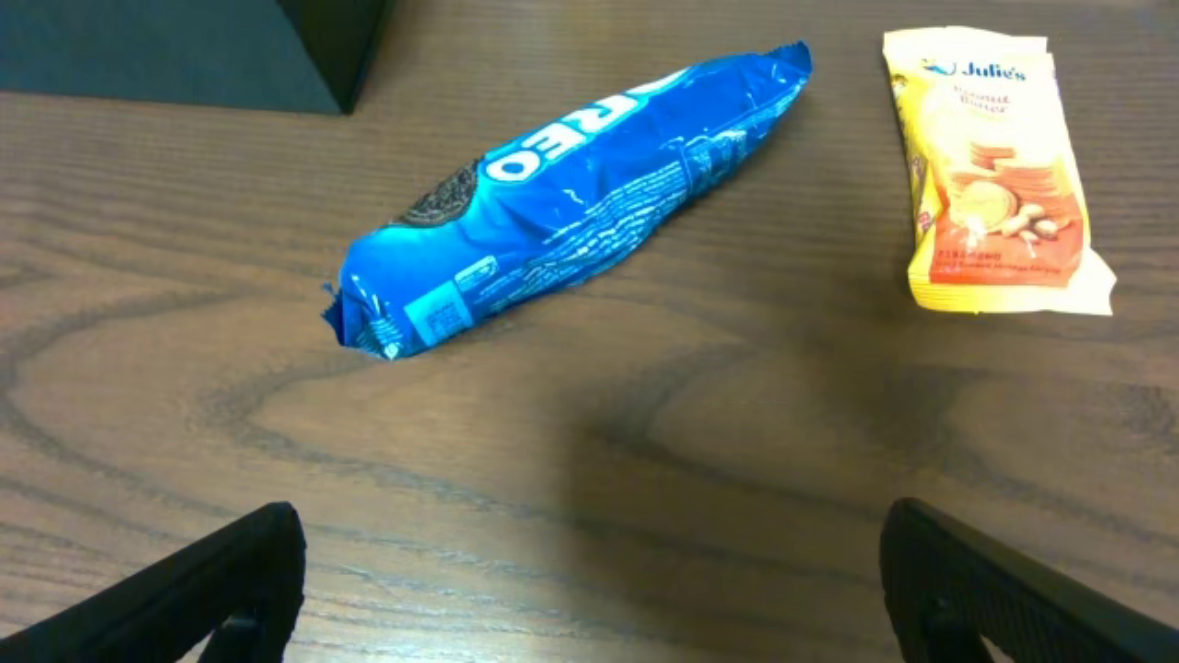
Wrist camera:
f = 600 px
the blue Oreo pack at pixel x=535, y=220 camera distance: 19.2 cm.
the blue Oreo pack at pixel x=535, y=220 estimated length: 17.4 cm.
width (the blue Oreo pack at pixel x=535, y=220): 5.3 cm.
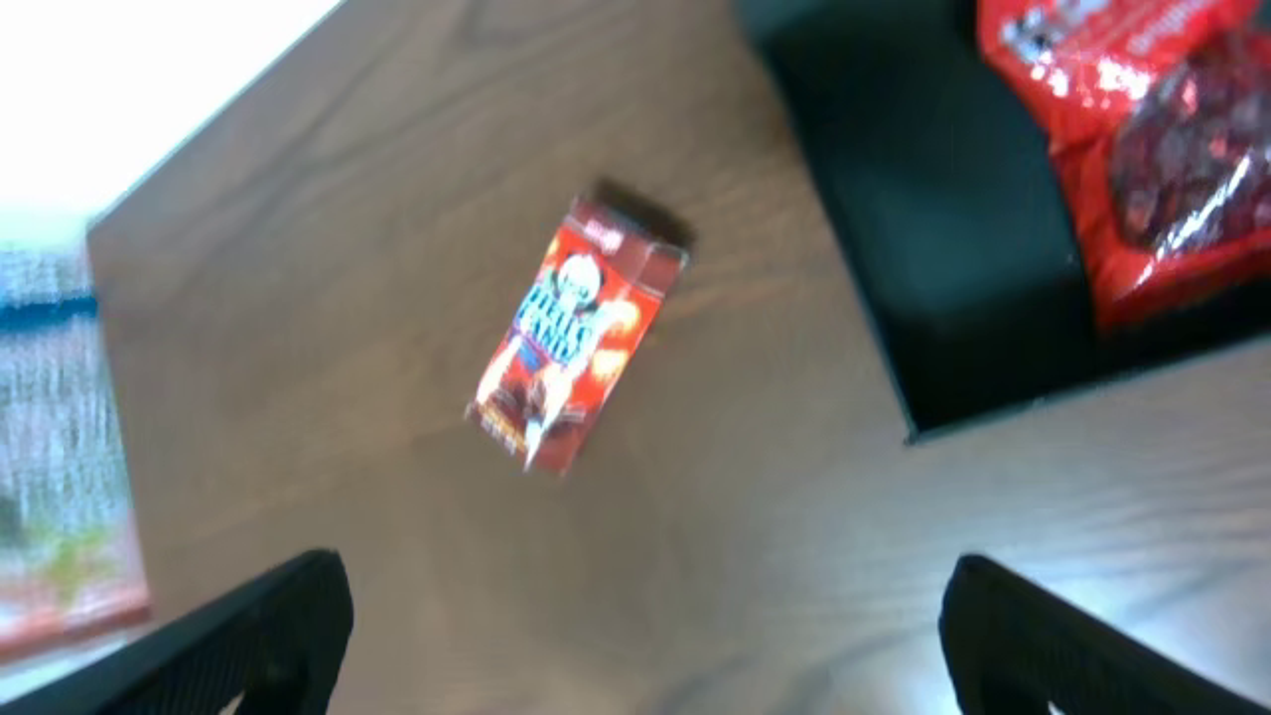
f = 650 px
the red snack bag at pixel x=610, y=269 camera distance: 34.1 cm.
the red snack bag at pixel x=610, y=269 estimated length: 14.3 cm.
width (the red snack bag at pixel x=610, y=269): 6.8 cm.
